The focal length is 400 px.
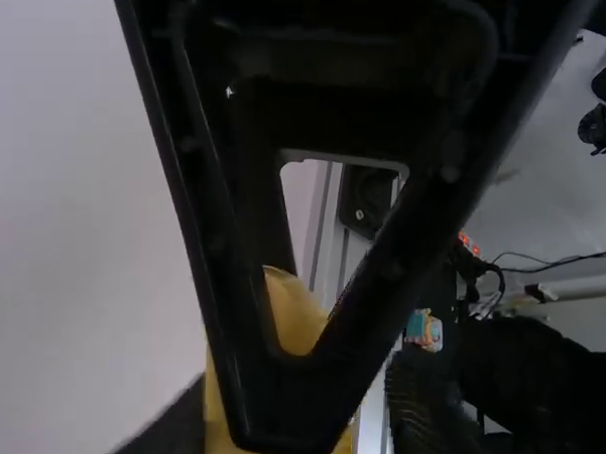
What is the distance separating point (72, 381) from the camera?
0.819 ft

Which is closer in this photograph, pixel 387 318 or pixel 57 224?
pixel 387 318

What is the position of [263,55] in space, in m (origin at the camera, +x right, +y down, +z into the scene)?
(-0.006, -0.027, 0.062)

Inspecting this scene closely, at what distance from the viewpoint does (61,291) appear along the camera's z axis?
25.8cm

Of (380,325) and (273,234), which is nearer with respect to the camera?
(380,325)

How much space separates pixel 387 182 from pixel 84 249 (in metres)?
0.32

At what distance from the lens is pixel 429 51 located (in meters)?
0.05

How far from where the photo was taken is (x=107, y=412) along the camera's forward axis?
0.26m

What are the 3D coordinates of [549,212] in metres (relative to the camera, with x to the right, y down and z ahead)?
(0.754, -0.043, 1.182)

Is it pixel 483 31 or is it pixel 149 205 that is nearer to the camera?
pixel 483 31

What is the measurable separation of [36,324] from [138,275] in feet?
0.23

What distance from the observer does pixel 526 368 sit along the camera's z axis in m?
0.69

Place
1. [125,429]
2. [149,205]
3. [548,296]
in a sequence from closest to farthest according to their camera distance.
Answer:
[125,429], [149,205], [548,296]

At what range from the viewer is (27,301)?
9.65 inches

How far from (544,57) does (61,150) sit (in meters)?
0.31

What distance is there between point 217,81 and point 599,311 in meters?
1.80

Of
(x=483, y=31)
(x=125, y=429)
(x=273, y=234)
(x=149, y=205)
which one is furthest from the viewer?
(x=149, y=205)

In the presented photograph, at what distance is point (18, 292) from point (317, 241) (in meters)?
0.25

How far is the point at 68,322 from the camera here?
0.26 metres

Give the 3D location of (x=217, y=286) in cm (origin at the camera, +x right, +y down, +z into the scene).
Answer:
(-1.2, 0.9, 5.8)

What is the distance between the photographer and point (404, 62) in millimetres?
57

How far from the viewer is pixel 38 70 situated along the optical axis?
11.18 inches

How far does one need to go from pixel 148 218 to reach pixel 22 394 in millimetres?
138
